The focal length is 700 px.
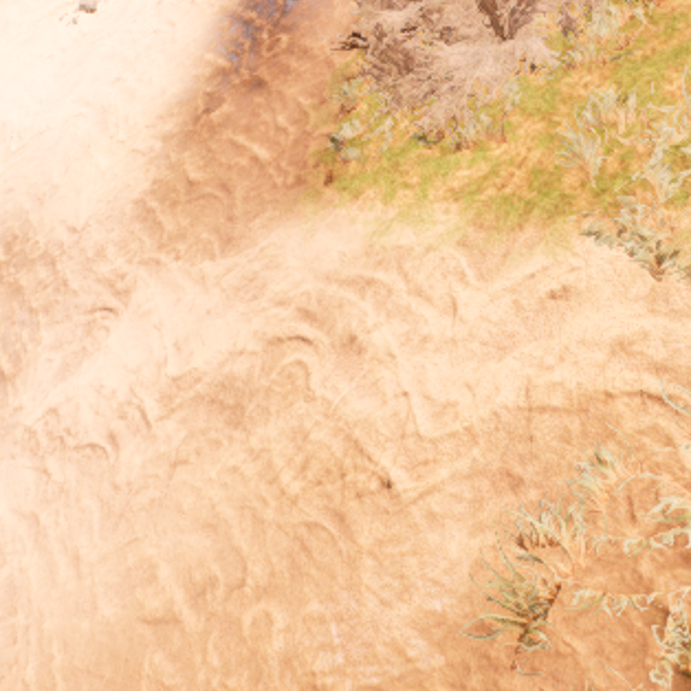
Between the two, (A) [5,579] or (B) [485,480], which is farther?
(A) [5,579]

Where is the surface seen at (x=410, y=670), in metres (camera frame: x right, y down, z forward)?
(0.20, 0.98, 2.12)

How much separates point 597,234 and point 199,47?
10.5 ft

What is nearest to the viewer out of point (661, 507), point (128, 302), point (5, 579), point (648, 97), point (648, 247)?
point (661, 507)

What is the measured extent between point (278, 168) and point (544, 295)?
1.65 meters

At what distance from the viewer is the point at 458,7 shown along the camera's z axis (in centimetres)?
297

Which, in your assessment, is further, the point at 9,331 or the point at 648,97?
the point at 9,331

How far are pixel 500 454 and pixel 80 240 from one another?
3.06 m

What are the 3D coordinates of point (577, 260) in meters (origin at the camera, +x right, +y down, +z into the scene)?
(0.81, -0.29, 2.42)

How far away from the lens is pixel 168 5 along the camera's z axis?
511 cm

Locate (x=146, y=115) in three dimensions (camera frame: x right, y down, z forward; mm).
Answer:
(-1248, -1449, 4490)

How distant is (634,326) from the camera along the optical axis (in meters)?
2.22

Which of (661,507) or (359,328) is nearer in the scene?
(661,507)

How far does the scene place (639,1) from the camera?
2.77 m

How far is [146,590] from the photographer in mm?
2829

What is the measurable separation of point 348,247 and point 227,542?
51.6 inches

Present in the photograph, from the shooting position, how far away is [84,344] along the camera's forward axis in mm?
3819

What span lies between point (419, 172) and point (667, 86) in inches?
39.1

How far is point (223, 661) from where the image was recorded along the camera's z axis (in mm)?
2489

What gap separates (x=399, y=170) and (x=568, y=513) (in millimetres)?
1691

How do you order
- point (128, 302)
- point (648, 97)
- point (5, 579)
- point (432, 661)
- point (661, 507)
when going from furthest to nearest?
point (128, 302) → point (5, 579) → point (648, 97) → point (432, 661) → point (661, 507)

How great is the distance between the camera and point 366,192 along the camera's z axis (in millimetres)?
3106

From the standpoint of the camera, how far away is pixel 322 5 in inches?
157
